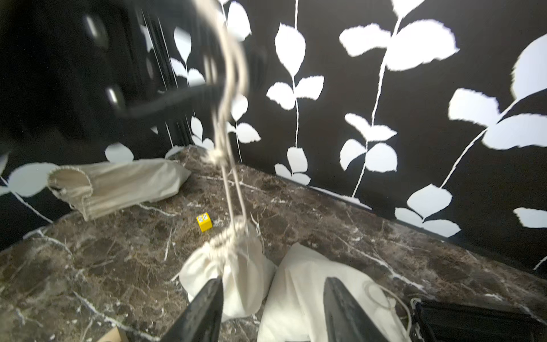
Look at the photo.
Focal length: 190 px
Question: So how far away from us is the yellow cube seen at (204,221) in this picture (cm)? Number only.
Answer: 49.3

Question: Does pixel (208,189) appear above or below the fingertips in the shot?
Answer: Above.

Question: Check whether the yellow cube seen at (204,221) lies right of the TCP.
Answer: No.

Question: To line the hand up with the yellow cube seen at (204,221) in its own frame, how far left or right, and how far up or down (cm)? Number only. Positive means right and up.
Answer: (-17.4, -23.1)

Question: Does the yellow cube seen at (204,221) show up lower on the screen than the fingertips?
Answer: No.

